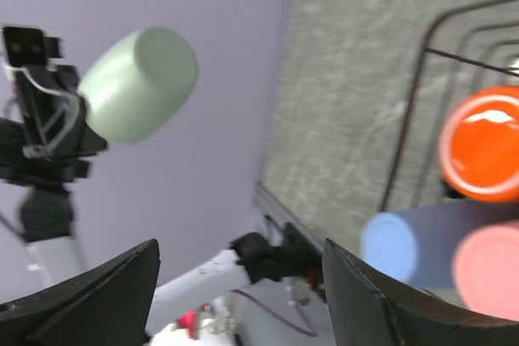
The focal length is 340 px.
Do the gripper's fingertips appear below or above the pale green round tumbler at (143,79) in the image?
below
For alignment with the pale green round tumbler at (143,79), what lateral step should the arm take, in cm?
left 7.4 centimeters
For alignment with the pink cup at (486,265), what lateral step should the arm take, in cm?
right 14.4 centimeters
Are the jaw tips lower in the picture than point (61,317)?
no
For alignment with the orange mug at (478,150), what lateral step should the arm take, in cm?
right 17.1 centimeters
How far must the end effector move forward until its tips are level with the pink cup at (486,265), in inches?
about 0.7 inches
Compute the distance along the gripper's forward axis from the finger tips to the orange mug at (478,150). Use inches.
about 4.2 inches
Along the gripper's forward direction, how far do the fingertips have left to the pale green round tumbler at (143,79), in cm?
about 14.1 centimeters
